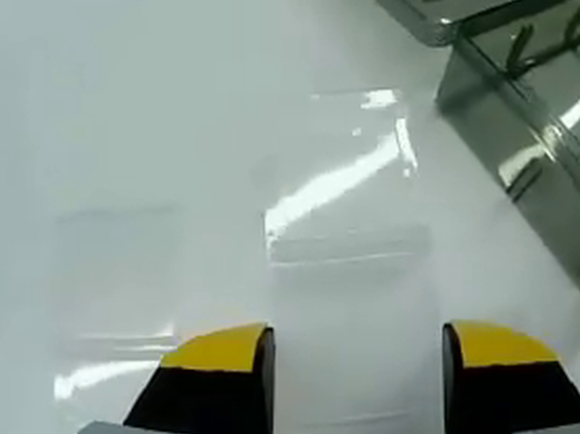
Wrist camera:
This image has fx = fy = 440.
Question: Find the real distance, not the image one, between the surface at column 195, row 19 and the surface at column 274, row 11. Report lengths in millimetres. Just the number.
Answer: 42

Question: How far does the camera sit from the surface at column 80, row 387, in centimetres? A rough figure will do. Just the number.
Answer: 14

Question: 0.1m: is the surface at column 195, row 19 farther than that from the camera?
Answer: Yep.

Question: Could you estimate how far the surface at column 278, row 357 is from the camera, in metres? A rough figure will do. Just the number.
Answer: 0.15

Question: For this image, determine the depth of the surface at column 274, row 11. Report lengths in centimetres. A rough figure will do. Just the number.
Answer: 21

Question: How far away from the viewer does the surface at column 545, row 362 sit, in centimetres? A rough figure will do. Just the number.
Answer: 8

